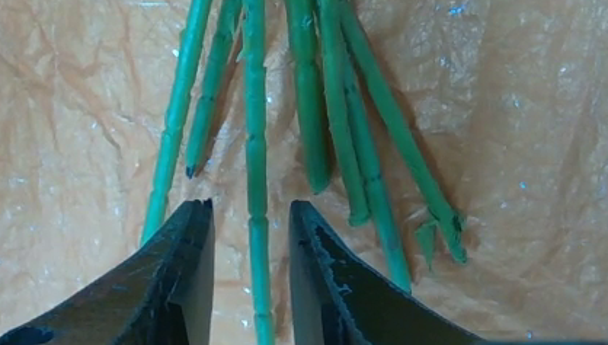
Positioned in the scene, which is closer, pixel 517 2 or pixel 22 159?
pixel 517 2

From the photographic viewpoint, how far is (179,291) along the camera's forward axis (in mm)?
94

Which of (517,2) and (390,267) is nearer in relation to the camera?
(517,2)

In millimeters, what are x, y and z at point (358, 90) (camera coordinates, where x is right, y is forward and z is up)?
(12, 146, 19)

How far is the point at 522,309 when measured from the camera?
15.2cm

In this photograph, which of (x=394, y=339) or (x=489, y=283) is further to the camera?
(x=489, y=283)

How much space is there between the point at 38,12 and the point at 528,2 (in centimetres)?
12.7

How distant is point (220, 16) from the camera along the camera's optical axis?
0.151 metres

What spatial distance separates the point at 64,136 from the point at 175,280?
10.5 cm

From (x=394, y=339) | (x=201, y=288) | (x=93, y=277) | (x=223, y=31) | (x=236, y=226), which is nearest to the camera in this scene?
(x=394, y=339)

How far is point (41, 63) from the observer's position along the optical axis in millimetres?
175

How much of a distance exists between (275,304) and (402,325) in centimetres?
10.0

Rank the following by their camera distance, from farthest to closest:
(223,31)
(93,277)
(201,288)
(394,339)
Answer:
1. (93,277)
2. (223,31)
3. (201,288)
4. (394,339)

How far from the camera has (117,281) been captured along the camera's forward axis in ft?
0.305

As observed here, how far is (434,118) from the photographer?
0.475 ft

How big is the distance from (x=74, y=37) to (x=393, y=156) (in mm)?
93

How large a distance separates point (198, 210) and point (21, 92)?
0.086m

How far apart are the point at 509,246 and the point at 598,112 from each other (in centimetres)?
3.6

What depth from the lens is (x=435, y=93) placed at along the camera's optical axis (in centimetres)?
14.2

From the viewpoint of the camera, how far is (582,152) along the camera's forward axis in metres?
0.136

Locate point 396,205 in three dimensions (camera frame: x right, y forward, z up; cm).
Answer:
(2.2, 15.5, -0.8)

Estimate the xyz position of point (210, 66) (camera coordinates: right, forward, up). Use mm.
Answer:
(-24, 158, 27)

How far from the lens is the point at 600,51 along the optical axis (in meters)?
0.128
